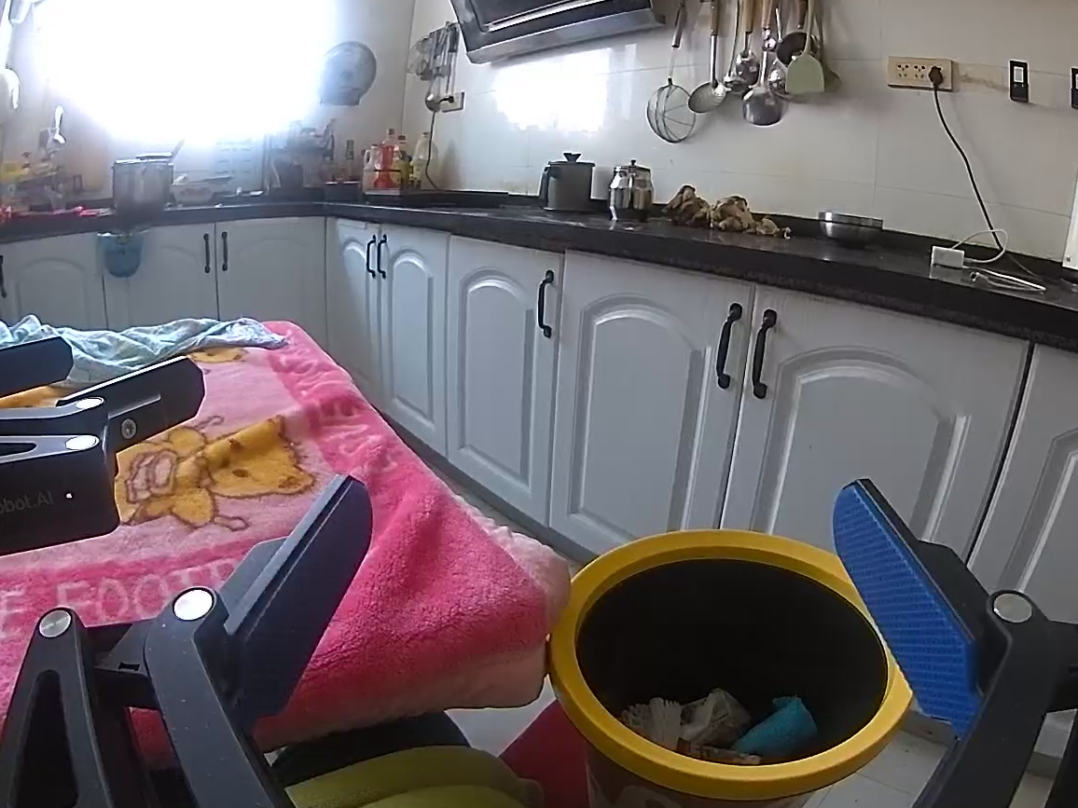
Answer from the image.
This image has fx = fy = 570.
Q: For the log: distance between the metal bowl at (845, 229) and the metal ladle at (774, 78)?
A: 44.2 centimeters
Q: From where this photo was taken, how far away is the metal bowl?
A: 107.7 centimeters
